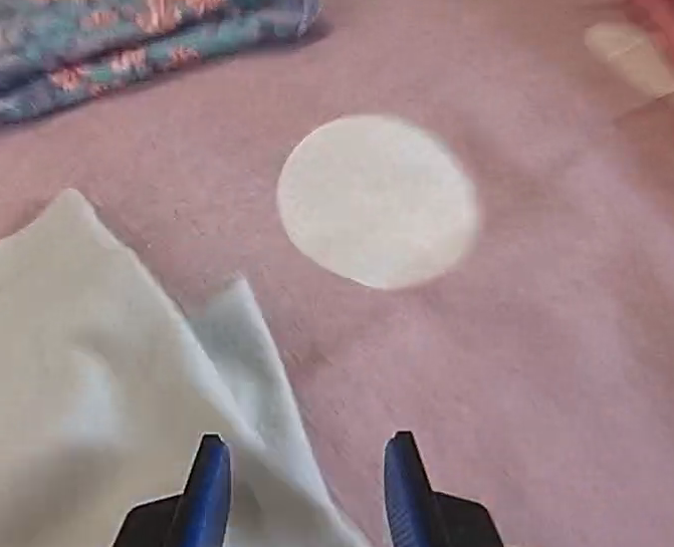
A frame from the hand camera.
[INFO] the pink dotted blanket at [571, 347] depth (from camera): 18.7 cm
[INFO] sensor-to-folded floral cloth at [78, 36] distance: 21.6 cm
